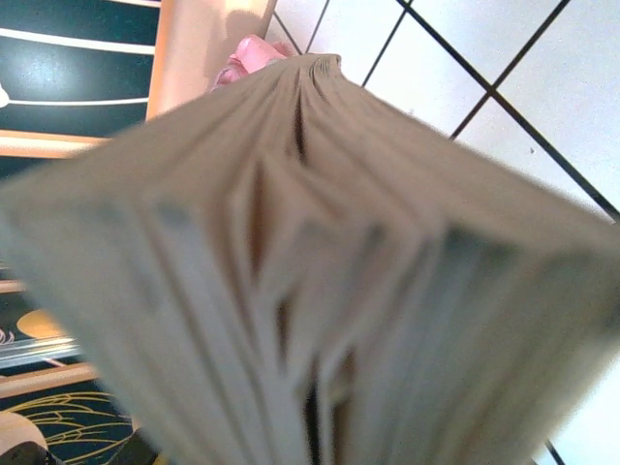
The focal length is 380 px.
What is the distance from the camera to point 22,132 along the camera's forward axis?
0.492m

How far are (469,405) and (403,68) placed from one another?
0.267 meters

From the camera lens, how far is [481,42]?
225 mm

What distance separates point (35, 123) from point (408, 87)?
47.8 centimetres

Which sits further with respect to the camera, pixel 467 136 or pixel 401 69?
pixel 401 69

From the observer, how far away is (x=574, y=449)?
194 mm

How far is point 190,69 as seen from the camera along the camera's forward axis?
49.8 centimetres

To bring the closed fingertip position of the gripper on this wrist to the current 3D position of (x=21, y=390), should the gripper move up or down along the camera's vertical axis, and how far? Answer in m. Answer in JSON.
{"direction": "down", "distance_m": 0.313}

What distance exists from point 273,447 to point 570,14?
23.3cm

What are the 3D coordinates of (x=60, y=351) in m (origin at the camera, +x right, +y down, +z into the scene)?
(-0.608, 0.280, 0.925)

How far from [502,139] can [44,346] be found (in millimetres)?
1074

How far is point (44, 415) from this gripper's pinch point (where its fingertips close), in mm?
1021

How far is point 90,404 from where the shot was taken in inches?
34.93

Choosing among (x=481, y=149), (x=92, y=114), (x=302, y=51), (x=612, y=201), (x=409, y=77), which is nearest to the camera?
(x=612, y=201)

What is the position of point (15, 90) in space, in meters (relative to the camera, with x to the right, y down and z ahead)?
(-0.349, -0.174, 0.450)

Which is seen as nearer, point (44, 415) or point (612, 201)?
point (612, 201)

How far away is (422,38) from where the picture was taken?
26.2cm

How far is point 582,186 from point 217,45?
44.7 cm

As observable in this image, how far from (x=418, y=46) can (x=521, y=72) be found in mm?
83

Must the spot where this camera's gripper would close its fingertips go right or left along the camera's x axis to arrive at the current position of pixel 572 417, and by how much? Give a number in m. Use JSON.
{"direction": "right", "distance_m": 0.126}

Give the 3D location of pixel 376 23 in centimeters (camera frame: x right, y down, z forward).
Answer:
(5.2, -16.7, 29.9)

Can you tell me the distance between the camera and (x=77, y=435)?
33.18 inches

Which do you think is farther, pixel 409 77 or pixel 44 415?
pixel 44 415

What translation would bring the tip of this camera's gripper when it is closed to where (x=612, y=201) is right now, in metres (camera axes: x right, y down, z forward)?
(0.138, -0.051, 0.082)

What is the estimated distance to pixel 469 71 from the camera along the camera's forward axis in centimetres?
23.4

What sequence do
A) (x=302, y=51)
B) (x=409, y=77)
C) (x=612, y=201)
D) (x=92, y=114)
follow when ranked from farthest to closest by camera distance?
1. (x=92, y=114)
2. (x=302, y=51)
3. (x=409, y=77)
4. (x=612, y=201)

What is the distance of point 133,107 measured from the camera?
1.701ft
